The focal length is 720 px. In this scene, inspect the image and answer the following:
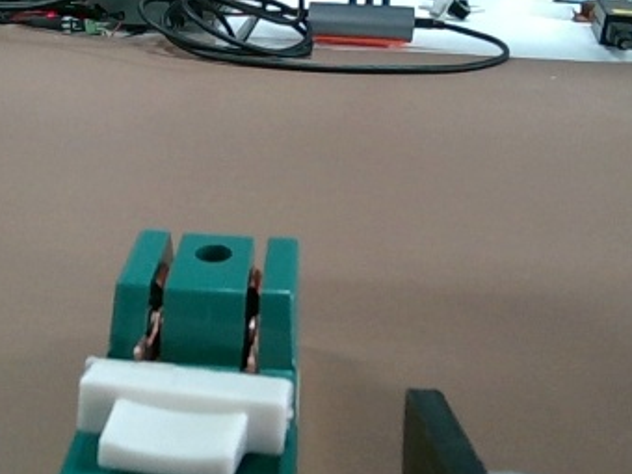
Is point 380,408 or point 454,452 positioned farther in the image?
point 380,408

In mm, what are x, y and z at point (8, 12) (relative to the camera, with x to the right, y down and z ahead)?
(-276, -201, 608)

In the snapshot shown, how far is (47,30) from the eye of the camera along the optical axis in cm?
60.9

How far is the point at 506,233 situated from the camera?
1.008 ft

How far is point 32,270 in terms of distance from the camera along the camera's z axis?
25.6 centimetres

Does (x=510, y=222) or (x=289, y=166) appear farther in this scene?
(x=289, y=166)

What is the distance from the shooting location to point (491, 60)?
0.57 meters

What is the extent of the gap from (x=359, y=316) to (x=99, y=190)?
0.470 feet

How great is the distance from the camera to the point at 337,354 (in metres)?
0.23

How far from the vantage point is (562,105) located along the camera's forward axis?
0.48 m

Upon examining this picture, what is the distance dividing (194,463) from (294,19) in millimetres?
564

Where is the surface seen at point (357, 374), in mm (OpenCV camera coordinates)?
(12, 40, 217)

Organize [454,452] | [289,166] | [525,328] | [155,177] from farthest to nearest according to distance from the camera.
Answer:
[289,166] > [155,177] > [525,328] > [454,452]

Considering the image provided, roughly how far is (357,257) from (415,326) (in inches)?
1.85

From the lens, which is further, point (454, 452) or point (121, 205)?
point (121, 205)

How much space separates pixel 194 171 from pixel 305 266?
0.10 meters

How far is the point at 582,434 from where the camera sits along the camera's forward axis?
203 millimetres

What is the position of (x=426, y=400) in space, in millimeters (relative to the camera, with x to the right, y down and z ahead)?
(21, 32, 147)

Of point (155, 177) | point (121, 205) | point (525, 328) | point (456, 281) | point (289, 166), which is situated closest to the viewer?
point (525, 328)

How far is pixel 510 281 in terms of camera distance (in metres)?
0.27

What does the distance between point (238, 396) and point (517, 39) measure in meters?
0.65

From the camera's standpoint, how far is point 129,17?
0.62m

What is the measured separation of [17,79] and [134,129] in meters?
0.14
